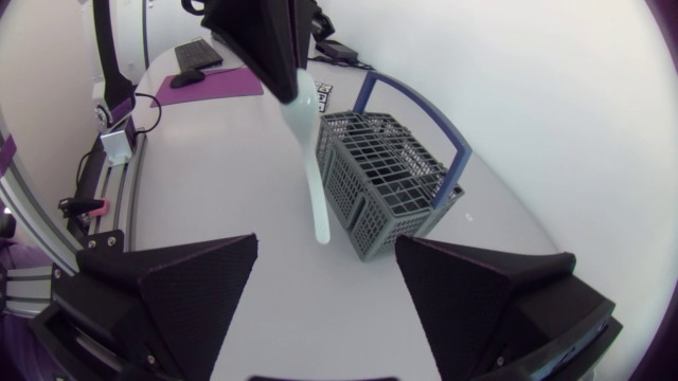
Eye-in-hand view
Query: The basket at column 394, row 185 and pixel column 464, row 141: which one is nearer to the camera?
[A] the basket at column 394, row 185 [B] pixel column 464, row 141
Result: [B]
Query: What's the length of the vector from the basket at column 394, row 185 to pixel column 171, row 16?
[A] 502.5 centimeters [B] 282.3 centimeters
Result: [B]
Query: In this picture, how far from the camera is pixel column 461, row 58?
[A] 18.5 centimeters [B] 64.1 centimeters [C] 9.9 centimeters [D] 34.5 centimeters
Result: [B]
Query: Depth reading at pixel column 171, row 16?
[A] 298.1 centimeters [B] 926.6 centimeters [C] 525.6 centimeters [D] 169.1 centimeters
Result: [D]
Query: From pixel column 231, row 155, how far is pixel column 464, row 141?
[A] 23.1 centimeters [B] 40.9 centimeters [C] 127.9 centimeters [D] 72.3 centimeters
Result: [B]
